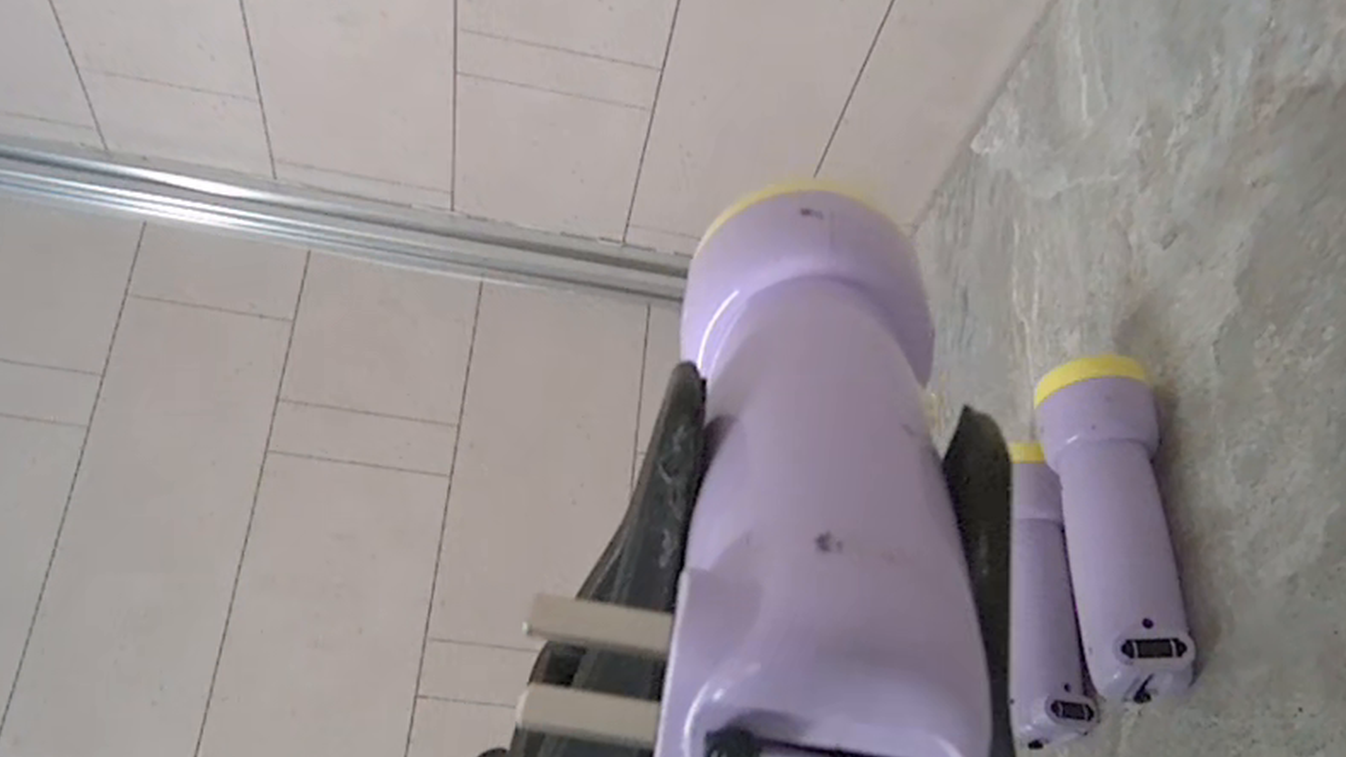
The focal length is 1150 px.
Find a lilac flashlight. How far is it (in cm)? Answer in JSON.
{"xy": [1096, 408], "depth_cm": 45.6}
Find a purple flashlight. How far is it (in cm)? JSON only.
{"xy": [1051, 686], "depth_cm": 48.3}
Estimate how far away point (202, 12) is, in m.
0.712
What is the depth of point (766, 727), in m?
0.133
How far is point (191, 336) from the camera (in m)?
0.828
